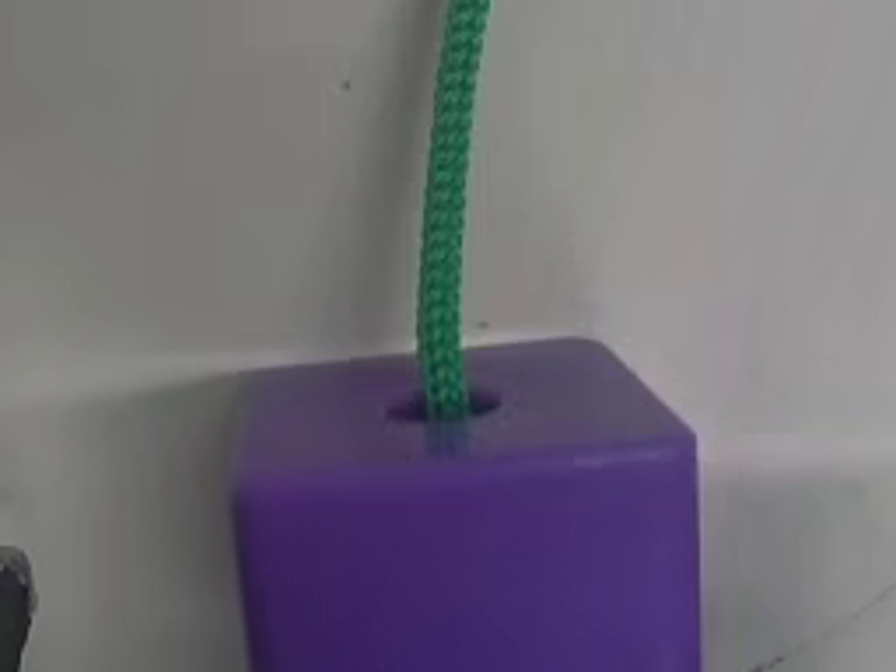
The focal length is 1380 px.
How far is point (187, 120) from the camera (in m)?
0.104
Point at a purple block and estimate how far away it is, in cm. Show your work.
Location: (470, 600)
Edge pixels: (251, 638), (696, 592)
Apparent span = √((696 - 251)² + (638 - 592)²) = 447 px
True span ≈ 2.9 cm
Distance from the camera = focal length · true span / apparent span = 1380 · 2.9 / 447 = 9.0 cm
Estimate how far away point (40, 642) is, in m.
0.113
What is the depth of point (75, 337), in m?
0.108
